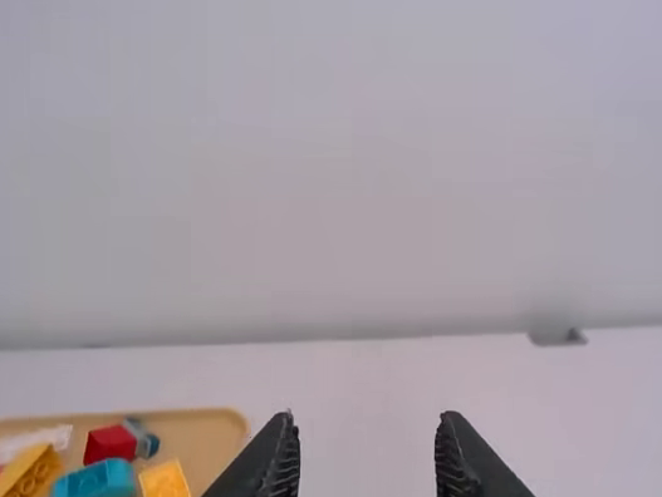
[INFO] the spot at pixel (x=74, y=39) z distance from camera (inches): 20
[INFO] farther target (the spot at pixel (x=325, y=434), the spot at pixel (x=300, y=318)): spot at pixel (x=300, y=318)
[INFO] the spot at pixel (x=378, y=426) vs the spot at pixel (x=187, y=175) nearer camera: spot at pixel (x=378, y=426)
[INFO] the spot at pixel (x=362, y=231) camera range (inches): 23
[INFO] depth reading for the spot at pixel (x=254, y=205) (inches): 22
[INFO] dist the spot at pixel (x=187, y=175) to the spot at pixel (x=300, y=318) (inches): 9
